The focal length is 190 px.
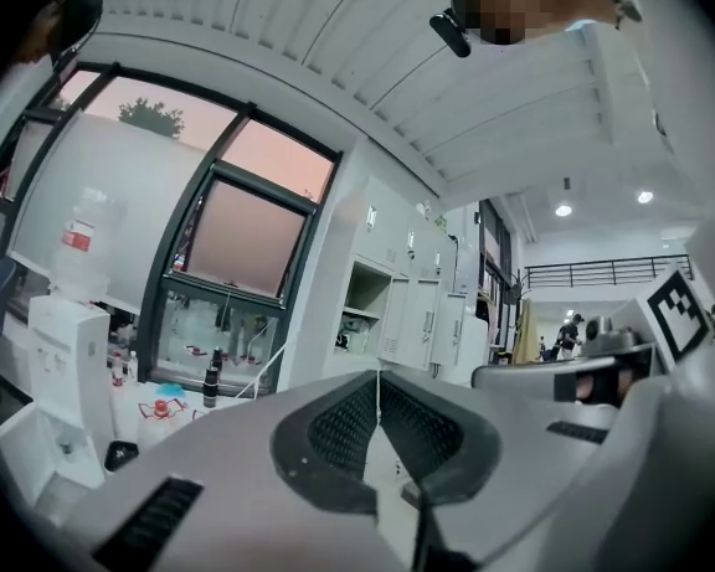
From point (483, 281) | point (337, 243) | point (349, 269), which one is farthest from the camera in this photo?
point (483, 281)

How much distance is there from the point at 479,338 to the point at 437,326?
2.035ft

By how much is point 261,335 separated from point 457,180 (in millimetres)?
2618

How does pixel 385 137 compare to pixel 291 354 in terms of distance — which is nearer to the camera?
pixel 291 354

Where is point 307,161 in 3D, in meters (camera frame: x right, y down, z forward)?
(-0.471, -1.123, 1.506)

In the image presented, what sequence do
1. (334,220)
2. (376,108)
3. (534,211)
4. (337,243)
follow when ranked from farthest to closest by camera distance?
(534,211), (376,108), (334,220), (337,243)

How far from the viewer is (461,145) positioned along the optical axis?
1465mm

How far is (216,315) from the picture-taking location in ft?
3.995

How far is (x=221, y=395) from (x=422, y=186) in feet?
8.755

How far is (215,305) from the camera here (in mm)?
1206

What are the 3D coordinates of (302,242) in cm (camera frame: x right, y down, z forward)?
(-42.2, -32.9, 139.2)

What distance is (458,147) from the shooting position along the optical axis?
1490mm

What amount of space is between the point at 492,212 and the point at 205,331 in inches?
255.60

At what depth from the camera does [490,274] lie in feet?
12.943

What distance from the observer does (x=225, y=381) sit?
1.209m

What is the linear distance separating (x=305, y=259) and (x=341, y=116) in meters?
1.299

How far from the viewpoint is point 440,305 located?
1.049 metres

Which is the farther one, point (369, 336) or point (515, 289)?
point (515, 289)

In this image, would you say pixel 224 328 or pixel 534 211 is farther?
pixel 534 211

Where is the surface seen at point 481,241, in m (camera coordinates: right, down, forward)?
(2.570, -0.935, 3.406)

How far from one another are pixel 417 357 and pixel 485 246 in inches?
169.71

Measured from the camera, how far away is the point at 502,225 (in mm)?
4957

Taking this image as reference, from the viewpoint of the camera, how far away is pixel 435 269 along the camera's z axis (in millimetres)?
1172
